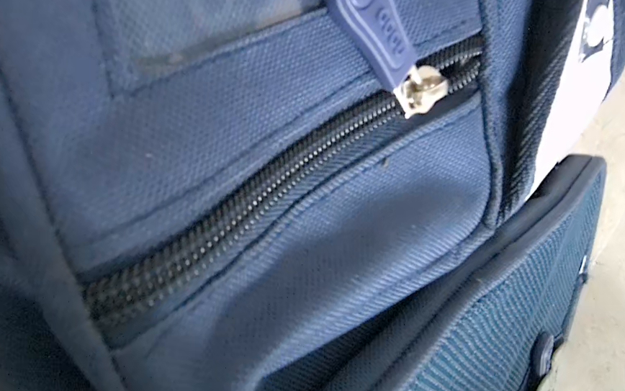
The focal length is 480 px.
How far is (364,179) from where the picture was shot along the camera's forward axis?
0.110 meters

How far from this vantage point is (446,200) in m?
0.141

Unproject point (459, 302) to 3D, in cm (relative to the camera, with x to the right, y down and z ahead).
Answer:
(4.2, 3.0, 16.9)

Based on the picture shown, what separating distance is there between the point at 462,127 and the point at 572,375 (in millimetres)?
646

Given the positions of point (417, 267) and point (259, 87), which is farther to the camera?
point (417, 267)

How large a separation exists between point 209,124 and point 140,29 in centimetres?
1.8

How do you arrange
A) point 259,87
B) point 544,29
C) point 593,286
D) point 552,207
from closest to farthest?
point 259,87 < point 544,29 < point 552,207 < point 593,286

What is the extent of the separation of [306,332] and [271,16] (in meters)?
0.056

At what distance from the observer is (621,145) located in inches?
26.17

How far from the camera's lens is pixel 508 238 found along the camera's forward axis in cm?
19.3

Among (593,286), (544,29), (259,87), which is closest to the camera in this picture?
(259,87)

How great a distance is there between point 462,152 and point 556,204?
0.095 meters

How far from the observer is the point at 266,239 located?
0.091 m

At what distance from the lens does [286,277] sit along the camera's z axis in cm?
9.6

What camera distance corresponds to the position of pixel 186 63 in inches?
2.78

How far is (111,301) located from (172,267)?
1.1 centimetres

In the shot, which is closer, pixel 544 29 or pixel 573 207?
pixel 544 29

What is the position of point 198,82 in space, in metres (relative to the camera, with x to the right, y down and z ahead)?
(-0.018, -0.017, 0.073)

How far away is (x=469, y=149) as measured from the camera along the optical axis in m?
0.148

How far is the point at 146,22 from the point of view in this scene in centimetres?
6.4

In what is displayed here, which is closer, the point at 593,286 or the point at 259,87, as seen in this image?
the point at 259,87

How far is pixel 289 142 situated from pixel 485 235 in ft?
0.328

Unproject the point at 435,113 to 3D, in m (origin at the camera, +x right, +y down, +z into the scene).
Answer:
(0.029, -0.020, 0.131)
